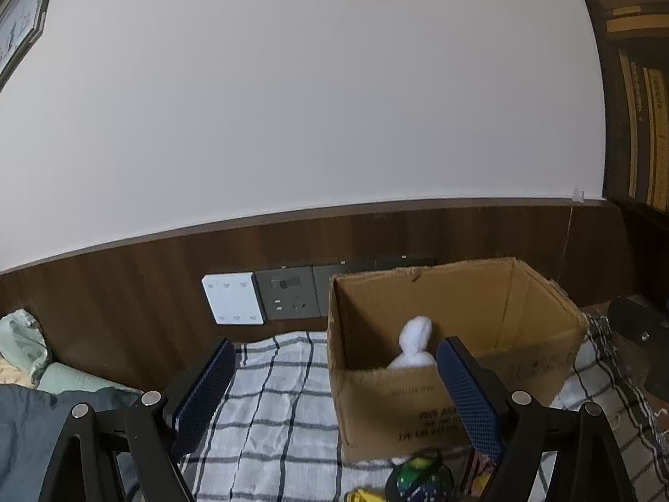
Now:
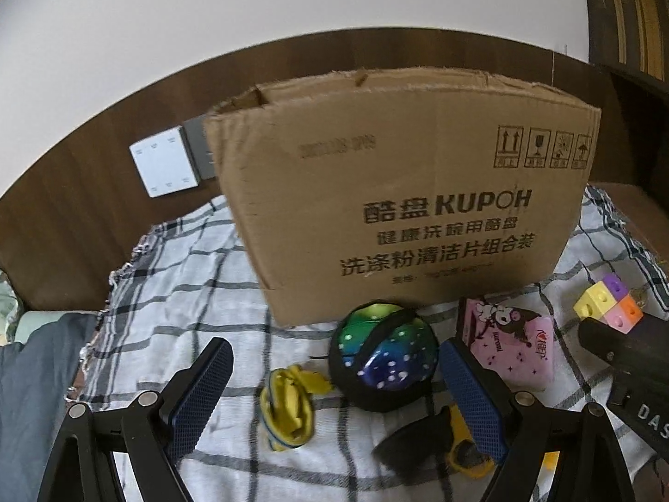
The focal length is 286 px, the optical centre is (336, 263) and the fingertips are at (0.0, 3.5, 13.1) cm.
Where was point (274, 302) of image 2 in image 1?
[350, 451]
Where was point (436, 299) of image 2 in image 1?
[455, 444]
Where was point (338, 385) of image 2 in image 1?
[390, 501]
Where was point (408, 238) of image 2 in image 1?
[442, 423]
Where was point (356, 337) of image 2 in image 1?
[406, 480]
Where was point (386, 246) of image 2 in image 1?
[428, 427]
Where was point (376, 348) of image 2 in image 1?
[418, 486]
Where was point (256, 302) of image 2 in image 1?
[328, 442]
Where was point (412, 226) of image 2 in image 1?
[445, 418]
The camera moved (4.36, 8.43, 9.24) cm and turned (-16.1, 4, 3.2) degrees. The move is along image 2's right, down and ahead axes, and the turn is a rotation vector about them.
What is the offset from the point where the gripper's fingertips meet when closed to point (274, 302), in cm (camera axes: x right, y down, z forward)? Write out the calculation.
Same point in image 1: (350, 451)
Lens distortion: too large to triangulate
Estimated depth: about 18.0 cm
Right of the camera = (x - centre x) * depth / focal length = (274 - 336) * 18.0 / 286 = -3.9 cm
Down from the camera = (y - centre y) * depth / focal length = (302 - 263) * 18.0 / 286 = 2.5 cm
From the fingertips = (right, down, depth) - fingertips = (-3.9, 2.5, 18.0) - (0.0, 3.5, 13.1) = (-3.9, -1.0, 4.9) cm
If I closed now, would that point be between the fingertips? no
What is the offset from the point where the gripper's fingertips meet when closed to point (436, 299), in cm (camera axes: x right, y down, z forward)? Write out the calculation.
Same point in image 1: (455, 444)
Lens distortion: too large to triangulate
Estimated depth: about 19.3 cm
Right of the camera: about 7.2 cm
Down from the camera: about 2.6 cm
From the fingertips = (right, down, depth) - fingertips = (7.2, 2.6, 19.3) - (0.0, 3.5, 13.1) = (7.2, -0.9, 6.2) cm
If I closed now, would that point be between the fingertips? no
